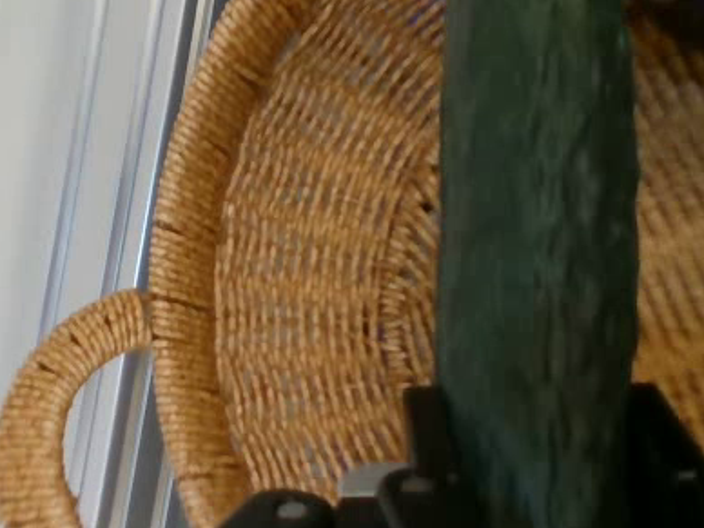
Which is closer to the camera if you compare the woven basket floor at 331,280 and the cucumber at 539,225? The cucumber is in front.
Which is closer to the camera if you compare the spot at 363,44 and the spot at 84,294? The spot at 363,44 is in front.
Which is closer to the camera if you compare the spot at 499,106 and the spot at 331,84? The spot at 499,106 is in front.
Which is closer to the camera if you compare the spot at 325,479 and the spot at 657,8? The spot at 657,8 is in front.
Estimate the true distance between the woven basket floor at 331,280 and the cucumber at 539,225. Close to 7.5 inches.
